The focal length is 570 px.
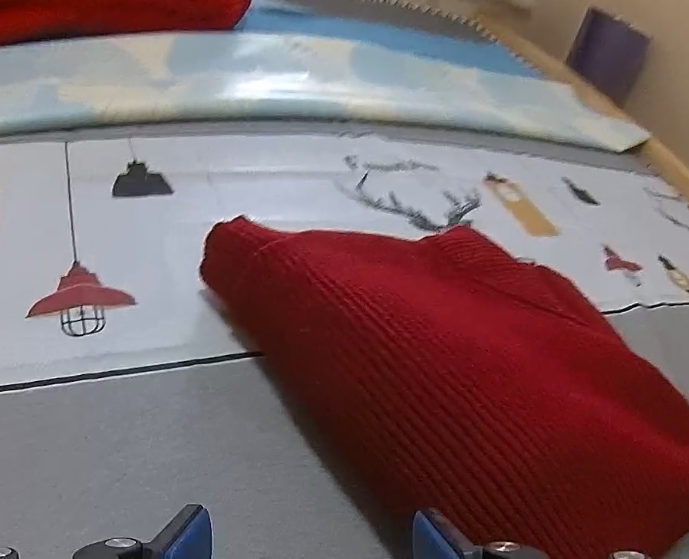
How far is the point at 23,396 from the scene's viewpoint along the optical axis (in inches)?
12.33

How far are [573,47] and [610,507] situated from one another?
1.50 meters

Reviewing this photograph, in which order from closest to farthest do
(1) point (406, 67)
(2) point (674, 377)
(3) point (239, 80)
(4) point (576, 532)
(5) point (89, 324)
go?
(4) point (576, 532), (5) point (89, 324), (2) point (674, 377), (3) point (239, 80), (1) point (406, 67)

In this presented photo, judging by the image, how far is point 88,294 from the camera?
39.3cm

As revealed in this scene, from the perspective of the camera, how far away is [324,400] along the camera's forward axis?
328mm

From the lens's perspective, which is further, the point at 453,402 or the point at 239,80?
the point at 239,80

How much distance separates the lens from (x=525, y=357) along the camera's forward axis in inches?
12.59

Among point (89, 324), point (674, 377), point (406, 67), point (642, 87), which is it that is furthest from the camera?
point (642, 87)

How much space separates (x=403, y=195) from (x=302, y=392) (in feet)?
1.11

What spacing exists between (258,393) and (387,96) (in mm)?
585

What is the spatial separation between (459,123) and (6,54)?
667 mm

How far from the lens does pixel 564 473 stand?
263 millimetres

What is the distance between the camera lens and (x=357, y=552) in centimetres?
30.0

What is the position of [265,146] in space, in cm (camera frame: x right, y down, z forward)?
(-8.7, -15.2, 62.9)

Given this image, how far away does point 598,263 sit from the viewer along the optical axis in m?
0.66

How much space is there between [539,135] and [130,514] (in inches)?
34.49

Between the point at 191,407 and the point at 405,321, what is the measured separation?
144 mm

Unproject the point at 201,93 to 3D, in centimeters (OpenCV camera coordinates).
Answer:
(-17.2, -23.6, 67.1)

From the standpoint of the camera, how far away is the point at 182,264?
0.45m

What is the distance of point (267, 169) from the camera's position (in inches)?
23.33

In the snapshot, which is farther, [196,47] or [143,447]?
[196,47]

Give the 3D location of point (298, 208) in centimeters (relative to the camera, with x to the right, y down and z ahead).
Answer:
(-4.4, -6.9, 55.0)

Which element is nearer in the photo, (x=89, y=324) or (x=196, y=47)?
(x=89, y=324)
